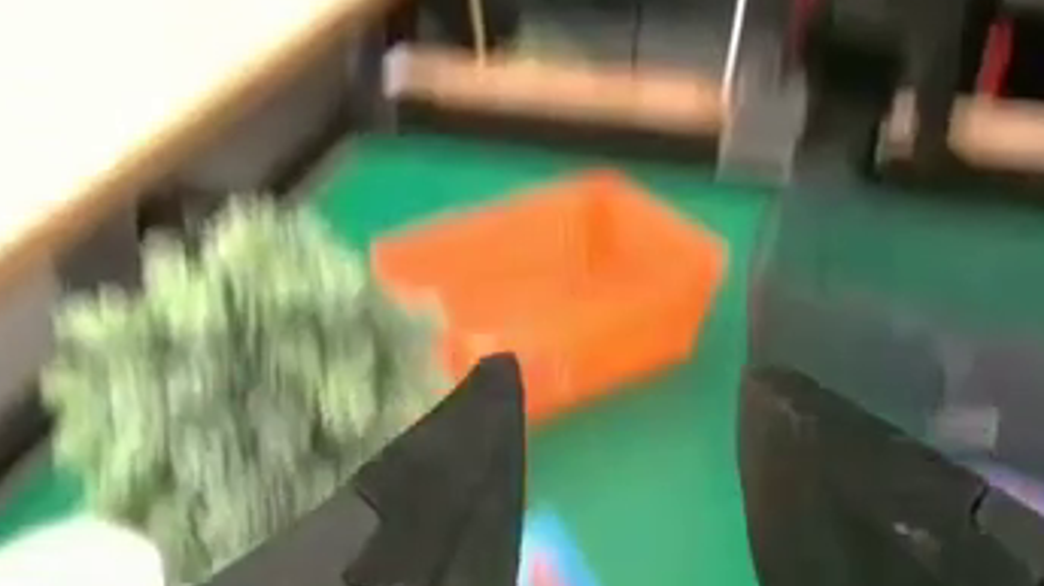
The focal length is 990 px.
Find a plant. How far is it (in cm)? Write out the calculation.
Pixel: (238, 378)
Edges: (88, 493), (359, 259)
Span in the image = √((359 − 88)² + (493 − 259)²) = 358 px
Physical span ≈ 11.5 cm
Depth = focal length × physical span / span in the image = 990 × 11.5 / 358 = 31.8 cm
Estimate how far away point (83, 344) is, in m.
0.344
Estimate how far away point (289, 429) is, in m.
0.318
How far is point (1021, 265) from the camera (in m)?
0.521
